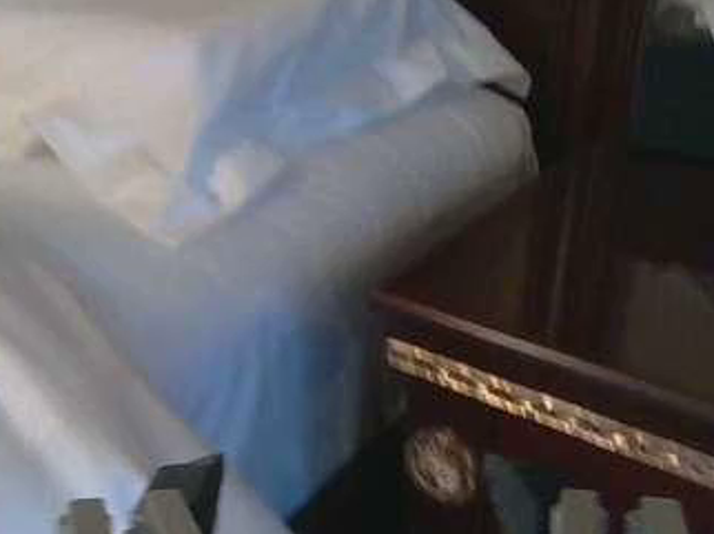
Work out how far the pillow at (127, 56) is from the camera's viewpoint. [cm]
About 61.9 centimetres from the camera.
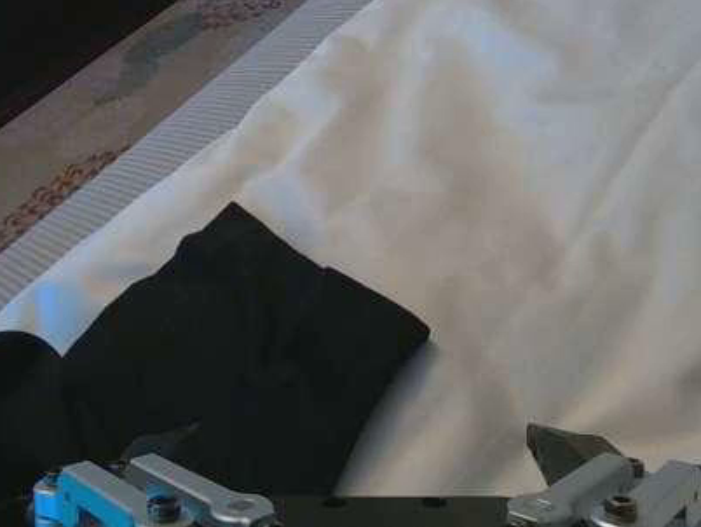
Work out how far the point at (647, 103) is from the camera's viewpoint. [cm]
About 29.3 centimetres from the camera.
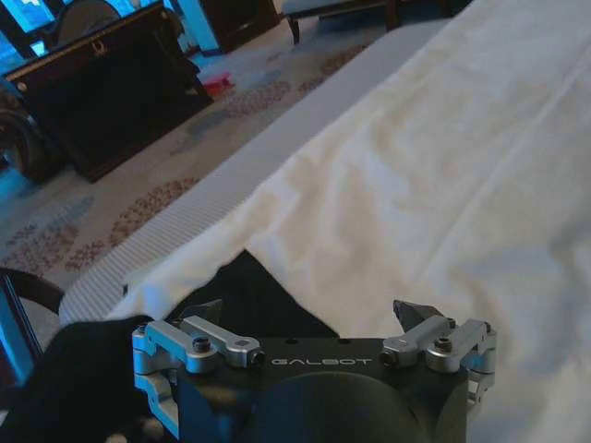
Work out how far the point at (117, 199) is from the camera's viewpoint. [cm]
About 221.7 centimetres from the camera.
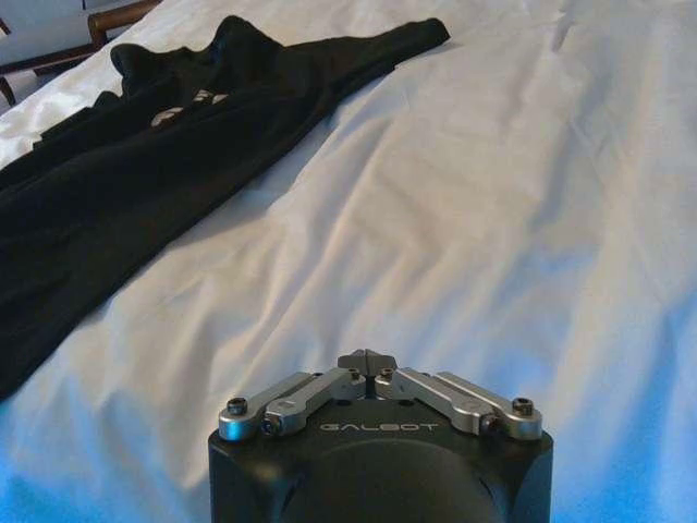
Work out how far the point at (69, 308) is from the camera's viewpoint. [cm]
About 33.0 centimetres from the camera.
